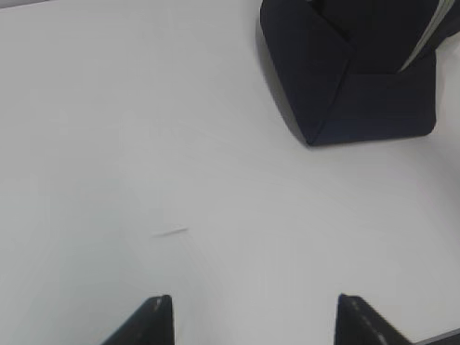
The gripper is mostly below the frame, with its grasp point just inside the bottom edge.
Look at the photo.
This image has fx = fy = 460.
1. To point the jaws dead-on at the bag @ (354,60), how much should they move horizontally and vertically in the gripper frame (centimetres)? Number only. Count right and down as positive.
[+9.4, -5.2]
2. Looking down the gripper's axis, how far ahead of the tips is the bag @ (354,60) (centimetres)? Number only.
31.2
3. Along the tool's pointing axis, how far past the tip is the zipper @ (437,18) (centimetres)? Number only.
29.9
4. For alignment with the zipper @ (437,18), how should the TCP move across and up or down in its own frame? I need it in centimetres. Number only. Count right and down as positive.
[+15.4, -8.5]
